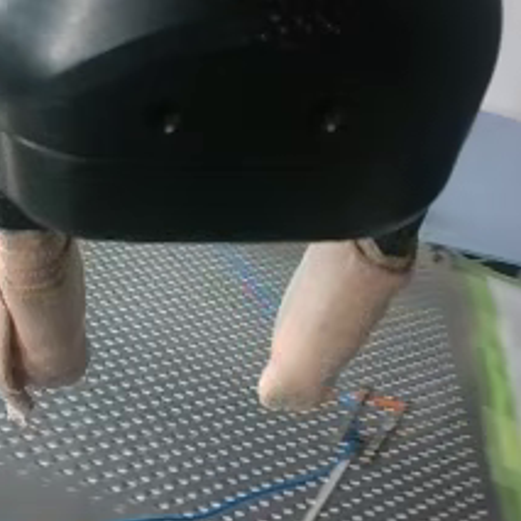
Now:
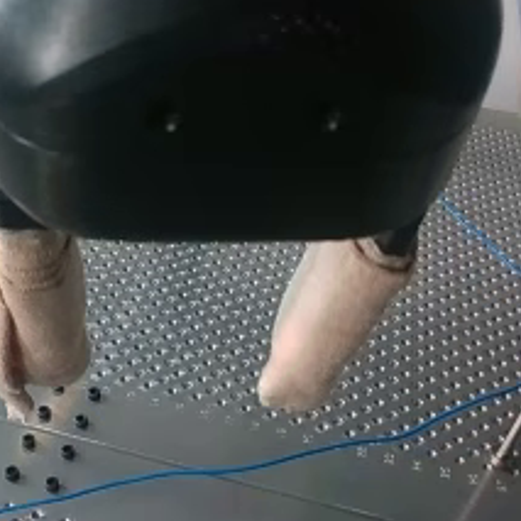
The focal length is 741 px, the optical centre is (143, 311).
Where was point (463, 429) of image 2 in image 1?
[264, 512]
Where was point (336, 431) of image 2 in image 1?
[148, 503]
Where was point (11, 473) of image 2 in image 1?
out of view
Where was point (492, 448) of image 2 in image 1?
out of view
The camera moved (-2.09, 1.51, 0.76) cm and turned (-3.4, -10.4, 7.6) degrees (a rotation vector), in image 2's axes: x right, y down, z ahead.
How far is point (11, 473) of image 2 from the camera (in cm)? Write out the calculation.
In image 1: out of view, so can't triangulate
Depth by eye ≈ 52.4 cm
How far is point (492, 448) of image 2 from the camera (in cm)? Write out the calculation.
In image 1: out of view, so can't triangulate
Depth by eye ≈ 57.1 cm
